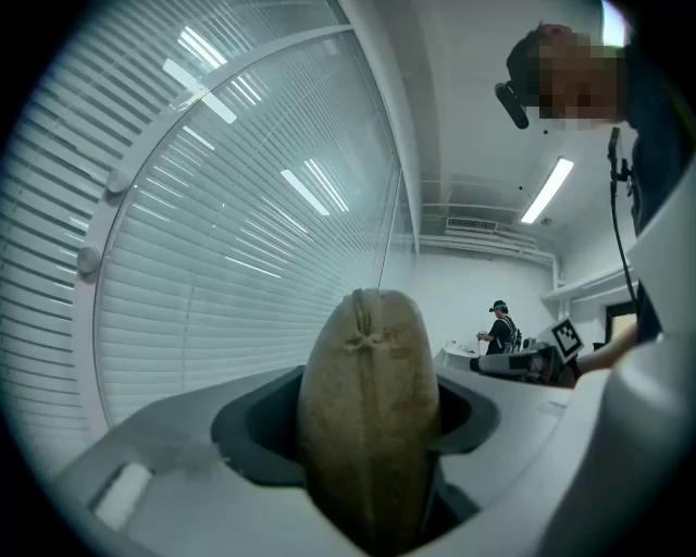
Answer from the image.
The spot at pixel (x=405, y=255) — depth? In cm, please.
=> Its depth is about 190.8 centimeters.
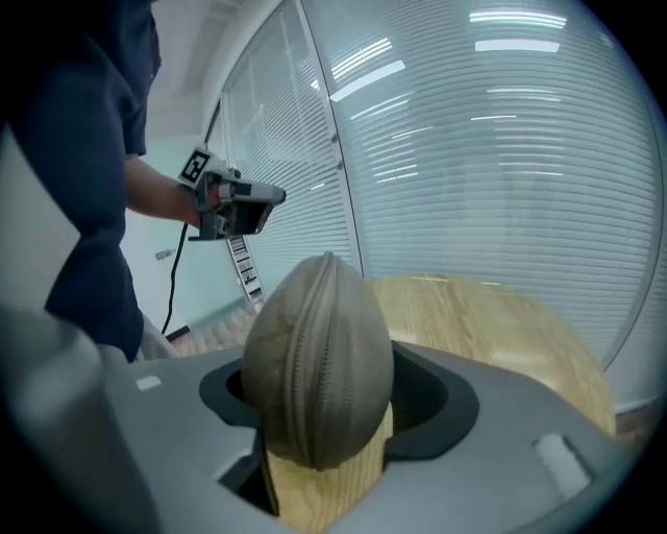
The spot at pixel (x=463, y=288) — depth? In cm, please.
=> Its depth is about 35.6 centimeters.
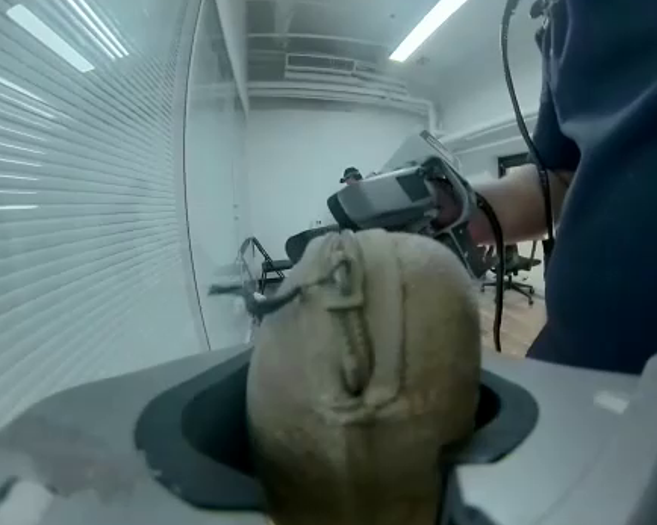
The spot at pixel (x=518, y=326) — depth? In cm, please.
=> Its depth is about 190.9 centimeters.
